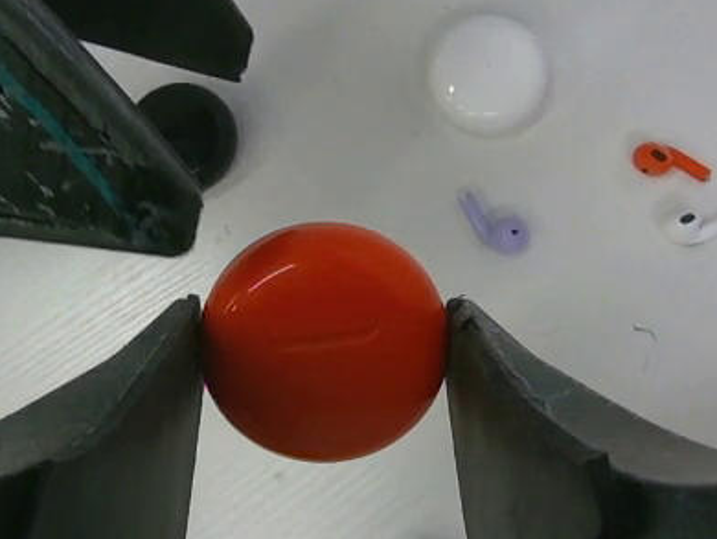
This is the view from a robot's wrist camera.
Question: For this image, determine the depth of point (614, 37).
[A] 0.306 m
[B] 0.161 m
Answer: [A] 0.306 m

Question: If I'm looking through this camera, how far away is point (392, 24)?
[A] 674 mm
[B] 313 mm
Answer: [B] 313 mm

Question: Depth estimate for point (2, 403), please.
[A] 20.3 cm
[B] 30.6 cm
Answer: [B] 30.6 cm

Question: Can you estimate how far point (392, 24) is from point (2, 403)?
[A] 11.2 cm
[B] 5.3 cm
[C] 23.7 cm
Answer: [C] 23.7 cm

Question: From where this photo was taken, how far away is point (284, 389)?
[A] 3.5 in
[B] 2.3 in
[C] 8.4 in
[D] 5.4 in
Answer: [D] 5.4 in

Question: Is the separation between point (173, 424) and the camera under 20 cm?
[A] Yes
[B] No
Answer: [A] Yes

